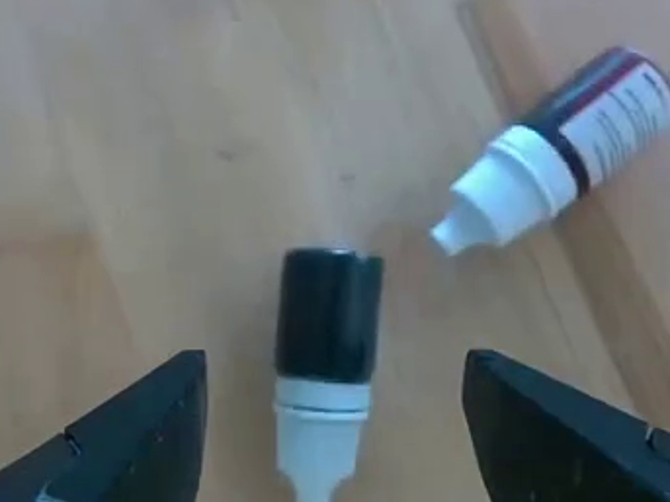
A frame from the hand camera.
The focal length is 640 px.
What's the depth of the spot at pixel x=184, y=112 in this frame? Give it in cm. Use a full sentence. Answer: The camera sees the spot at pixel x=184, y=112 at a depth of 13 cm.
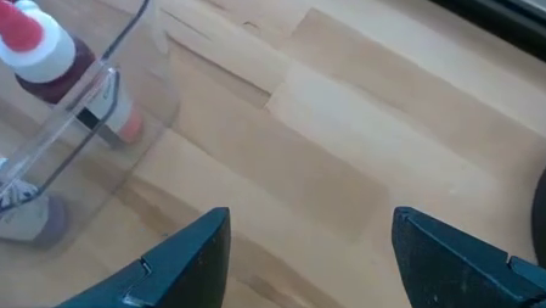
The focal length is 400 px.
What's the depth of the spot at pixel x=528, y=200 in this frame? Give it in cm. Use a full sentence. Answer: The camera sees the spot at pixel x=528, y=200 at a depth of 25 cm.
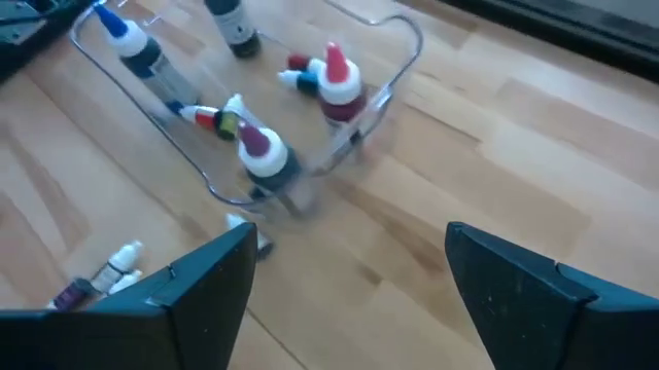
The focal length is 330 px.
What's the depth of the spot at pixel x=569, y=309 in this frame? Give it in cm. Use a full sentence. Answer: The camera sees the spot at pixel x=569, y=309 at a depth of 6 cm.
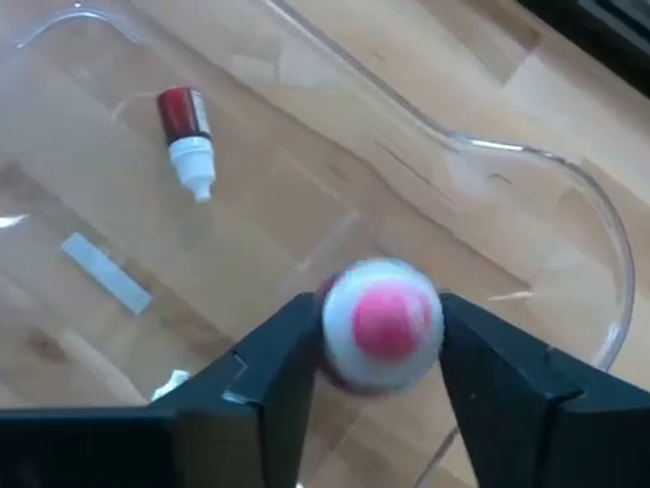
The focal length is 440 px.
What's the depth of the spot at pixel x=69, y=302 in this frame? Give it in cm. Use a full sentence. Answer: The camera sees the spot at pixel x=69, y=302 at a depth of 19 cm.
